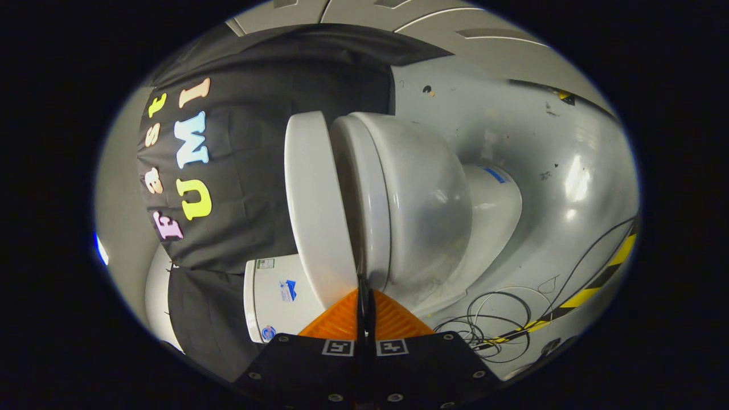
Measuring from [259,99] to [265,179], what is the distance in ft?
1.947

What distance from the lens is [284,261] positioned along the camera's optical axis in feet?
1.755

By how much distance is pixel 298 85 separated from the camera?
788mm

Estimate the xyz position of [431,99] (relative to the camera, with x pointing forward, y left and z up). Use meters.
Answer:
(0.659, -0.281, 0.567)

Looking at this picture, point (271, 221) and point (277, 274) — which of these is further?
point (271, 221)

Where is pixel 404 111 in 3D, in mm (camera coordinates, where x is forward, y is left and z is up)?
(864, -188, 603)

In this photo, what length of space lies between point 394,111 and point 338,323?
3.779 feet

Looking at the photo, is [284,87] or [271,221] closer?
[284,87]

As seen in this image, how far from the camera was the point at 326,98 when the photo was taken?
890 millimetres

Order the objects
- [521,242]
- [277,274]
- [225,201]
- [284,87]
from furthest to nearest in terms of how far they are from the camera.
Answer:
[225,201]
[284,87]
[277,274]
[521,242]

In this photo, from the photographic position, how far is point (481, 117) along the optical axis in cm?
46.1

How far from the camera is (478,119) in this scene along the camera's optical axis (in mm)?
475

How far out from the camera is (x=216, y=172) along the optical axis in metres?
0.850

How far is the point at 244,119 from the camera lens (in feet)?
2.539

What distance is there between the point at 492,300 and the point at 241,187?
142.8 centimetres

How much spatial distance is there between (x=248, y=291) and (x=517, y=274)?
81.0 centimetres

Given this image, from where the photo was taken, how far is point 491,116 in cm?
42.4
